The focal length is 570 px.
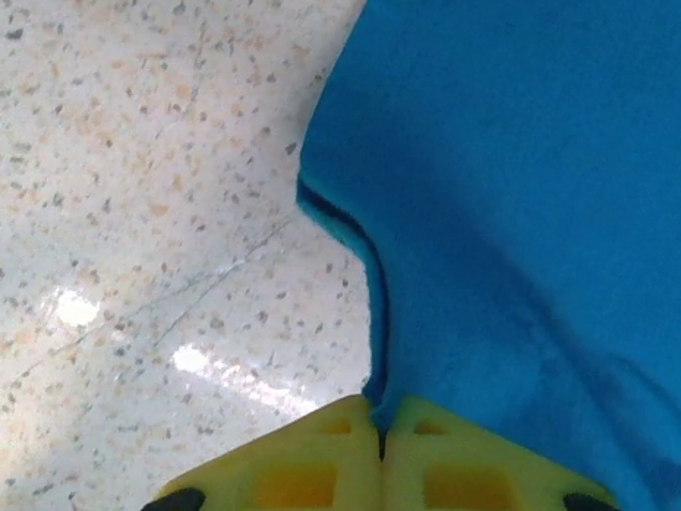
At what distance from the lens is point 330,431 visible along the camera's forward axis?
0.080 meters

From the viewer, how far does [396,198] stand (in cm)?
17.3

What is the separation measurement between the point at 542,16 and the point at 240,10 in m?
0.087

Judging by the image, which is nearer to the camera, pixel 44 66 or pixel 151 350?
pixel 44 66

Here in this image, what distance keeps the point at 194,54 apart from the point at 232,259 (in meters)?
0.061

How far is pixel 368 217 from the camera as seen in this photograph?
17.3 centimetres

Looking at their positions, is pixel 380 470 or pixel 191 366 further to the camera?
pixel 191 366

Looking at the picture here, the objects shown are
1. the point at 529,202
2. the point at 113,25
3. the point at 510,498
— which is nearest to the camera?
the point at 510,498

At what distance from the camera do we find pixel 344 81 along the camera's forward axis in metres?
0.163

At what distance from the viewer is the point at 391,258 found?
0.175 m

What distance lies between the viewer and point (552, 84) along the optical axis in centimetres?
16.6

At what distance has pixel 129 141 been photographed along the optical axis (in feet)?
0.539

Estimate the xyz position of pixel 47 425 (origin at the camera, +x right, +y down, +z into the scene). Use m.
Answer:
(-0.092, 0.053, 0.188)

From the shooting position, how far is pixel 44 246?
17.1 centimetres

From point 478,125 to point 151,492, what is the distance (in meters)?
0.160

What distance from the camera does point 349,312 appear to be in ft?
0.605

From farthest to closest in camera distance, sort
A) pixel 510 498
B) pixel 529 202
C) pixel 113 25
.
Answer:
pixel 529 202, pixel 113 25, pixel 510 498

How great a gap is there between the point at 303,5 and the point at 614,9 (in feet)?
0.303

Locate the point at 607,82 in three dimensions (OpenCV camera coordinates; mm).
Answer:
(82, -53, 167)

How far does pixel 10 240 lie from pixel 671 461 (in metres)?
0.231

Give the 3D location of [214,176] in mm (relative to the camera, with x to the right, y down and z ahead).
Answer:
(-37, -23, 169)

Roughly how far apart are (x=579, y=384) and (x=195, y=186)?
0.142m
